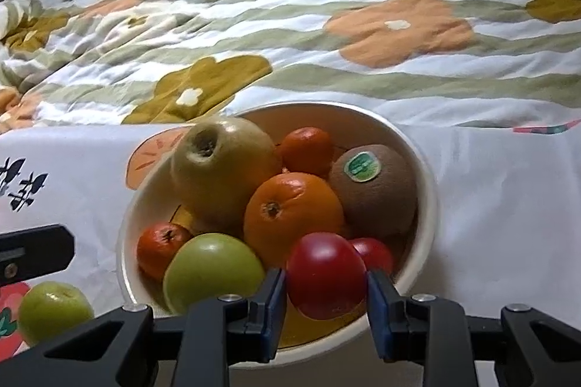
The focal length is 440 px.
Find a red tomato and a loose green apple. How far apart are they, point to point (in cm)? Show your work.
Red tomato: at (324, 275), depth ≈ 13.8 cm
Loose green apple: at (54, 310), depth ≈ 22.1 cm
Difference in the image plane ≈ 17.1 cm
Depth difference = 22.1 - 13.8 = 8.3 cm
Distance = √(difference in the image plane² + depth difference²) = √(17.1² + 8.3²) = 19.0 cm
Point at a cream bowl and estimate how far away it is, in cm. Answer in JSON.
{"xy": [425, 191], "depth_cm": 24.7}
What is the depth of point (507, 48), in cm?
70.9
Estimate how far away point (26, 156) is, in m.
0.430
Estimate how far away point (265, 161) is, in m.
0.269
